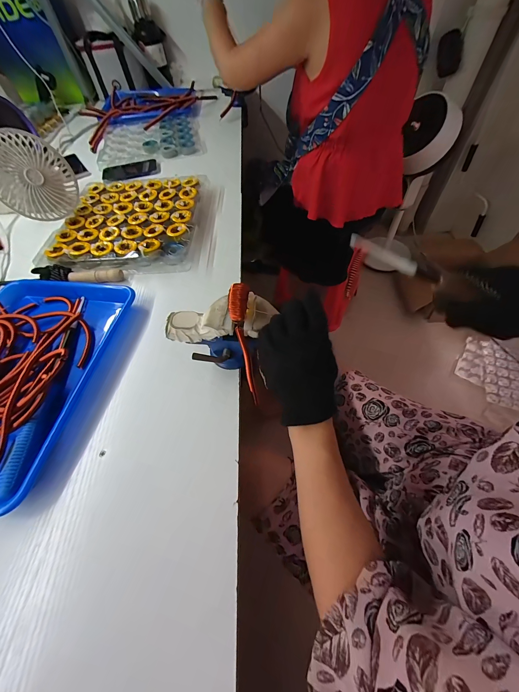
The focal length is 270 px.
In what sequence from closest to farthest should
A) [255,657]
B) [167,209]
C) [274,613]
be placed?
[167,209]
[255,657]
[274,613]

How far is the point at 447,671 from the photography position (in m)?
0.137

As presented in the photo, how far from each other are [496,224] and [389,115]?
1.219 m

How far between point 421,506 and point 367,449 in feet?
0.587

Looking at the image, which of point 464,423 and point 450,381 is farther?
point 450,381

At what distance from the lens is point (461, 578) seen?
0.629ft

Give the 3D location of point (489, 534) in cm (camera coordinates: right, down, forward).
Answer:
(15.0, 12.3, 17.3)

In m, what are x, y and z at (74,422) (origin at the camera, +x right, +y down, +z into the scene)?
(-0.261, 0.108, 0.375)

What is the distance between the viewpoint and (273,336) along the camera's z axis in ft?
0.890

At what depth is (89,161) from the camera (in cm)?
79.2

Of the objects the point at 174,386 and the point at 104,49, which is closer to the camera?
the point at 174,386

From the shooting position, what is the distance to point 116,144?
2.686ft

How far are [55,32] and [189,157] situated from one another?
2.470 ft

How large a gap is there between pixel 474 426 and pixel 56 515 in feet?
2.102

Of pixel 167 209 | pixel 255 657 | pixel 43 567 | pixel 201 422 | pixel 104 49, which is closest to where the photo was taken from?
pixel 43 567

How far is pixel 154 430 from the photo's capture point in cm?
41.8

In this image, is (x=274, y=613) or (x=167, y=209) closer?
(x=167, y=209)

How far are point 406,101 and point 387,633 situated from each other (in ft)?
3.802

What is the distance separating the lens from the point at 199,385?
505mm

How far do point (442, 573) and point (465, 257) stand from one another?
162.3cm

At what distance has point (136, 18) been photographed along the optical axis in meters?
0.967

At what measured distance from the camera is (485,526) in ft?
0.590

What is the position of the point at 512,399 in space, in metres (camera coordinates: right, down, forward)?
(0.995, 0.210, 1.046)
